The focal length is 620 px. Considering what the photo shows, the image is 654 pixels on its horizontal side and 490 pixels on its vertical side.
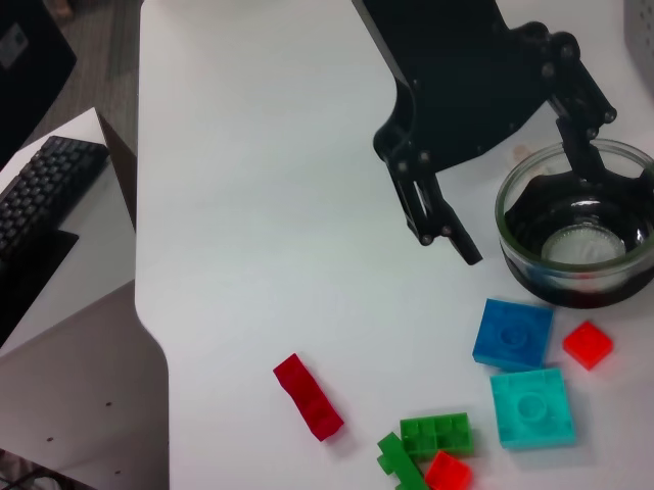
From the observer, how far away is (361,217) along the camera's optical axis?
0.383m

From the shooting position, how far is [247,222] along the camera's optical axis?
41.5 centimetres

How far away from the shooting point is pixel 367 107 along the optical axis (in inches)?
17.16

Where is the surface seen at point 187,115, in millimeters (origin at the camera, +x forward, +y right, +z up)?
(504, -118, 108)

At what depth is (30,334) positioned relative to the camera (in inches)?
28.23

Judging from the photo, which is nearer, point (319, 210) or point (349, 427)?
point (349, 427)

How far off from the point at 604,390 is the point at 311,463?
14.2cm

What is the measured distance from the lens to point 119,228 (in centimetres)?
77.3

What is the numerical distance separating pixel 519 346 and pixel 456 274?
5.8 cm

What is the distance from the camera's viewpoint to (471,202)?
360 mm

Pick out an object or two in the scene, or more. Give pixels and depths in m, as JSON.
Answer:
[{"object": "cup", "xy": [577, 238], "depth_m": 0.322}]

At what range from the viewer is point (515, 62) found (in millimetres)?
215

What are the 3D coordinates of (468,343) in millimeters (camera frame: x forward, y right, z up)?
(314, 68, -48)

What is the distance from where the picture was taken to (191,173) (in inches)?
18.25

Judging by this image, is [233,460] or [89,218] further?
[89,218]

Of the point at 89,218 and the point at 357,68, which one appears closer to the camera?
the point at 357,68

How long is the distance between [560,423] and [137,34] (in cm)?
225.8

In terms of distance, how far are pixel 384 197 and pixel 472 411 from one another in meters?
0.146
